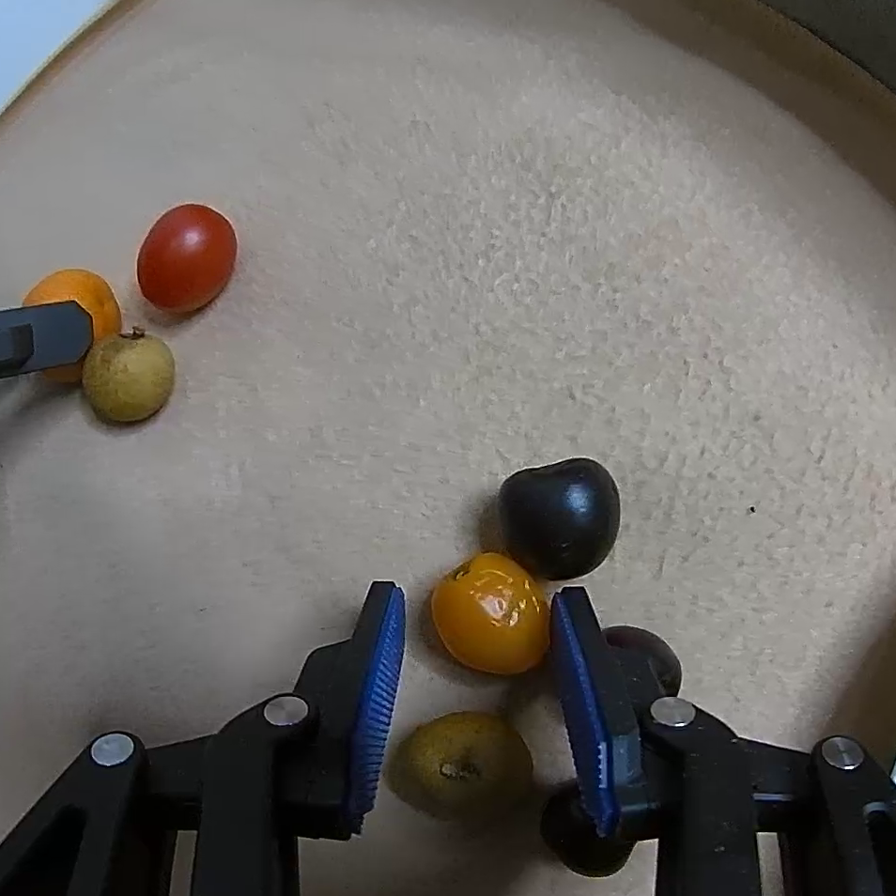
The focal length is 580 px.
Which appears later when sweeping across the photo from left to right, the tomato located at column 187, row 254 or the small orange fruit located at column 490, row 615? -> The small orange fruit.
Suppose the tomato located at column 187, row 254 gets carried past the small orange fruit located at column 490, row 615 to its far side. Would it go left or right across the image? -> Right.
